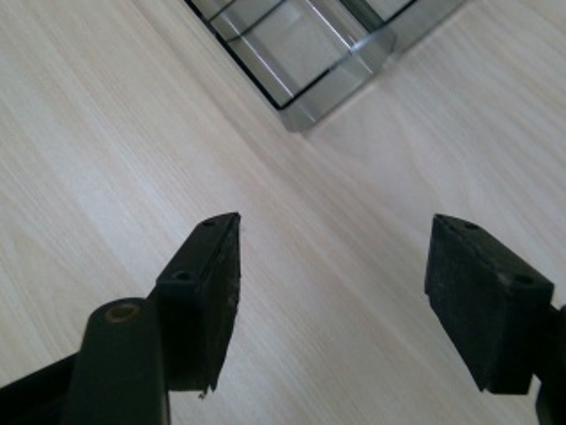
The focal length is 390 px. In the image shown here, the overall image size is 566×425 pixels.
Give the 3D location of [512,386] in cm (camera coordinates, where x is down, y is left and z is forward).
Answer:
(3.3, -4.3, 7.1)

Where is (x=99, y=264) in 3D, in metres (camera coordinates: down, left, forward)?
(0.027, 0.093, 0.200)

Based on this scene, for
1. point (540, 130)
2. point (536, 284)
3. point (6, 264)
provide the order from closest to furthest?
point (536, 284) < point (540, 130) < point (6, 264)

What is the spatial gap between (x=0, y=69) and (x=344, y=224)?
0.208m

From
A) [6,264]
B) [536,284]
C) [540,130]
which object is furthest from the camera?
[6,264]

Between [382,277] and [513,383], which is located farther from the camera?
[382,277]

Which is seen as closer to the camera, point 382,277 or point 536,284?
point 536,284

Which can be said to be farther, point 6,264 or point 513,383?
point 6,264

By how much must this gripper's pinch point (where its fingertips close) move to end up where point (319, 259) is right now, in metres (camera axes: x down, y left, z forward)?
(0.016, -0.005, 0.072)

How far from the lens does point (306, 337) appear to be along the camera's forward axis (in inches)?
7.17

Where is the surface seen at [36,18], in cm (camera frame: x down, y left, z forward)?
(-10.8, 13.8, 21.8)

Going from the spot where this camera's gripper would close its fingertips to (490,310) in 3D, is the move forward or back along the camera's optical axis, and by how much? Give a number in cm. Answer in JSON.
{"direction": "back", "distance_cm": 4.1}

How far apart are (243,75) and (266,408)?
6.45 inches

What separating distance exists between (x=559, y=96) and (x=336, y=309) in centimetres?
14.4

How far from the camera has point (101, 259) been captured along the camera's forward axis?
0.200 meters

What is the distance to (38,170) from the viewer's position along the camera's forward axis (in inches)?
8.22

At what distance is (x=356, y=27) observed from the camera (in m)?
0.190

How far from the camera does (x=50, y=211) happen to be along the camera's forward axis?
206mm

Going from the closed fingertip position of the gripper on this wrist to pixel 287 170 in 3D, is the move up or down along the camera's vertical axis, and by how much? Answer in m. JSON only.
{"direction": "up", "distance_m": 0.027}

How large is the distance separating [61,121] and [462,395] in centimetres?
24.3

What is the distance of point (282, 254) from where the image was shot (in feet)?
0.613

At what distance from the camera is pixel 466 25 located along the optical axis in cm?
18.3

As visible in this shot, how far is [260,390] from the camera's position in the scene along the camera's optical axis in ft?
0.602

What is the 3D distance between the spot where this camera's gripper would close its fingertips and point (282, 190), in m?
0.080

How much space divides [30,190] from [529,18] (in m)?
0.267

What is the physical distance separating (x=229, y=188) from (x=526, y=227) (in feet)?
0.464

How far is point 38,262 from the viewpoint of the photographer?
204 mm
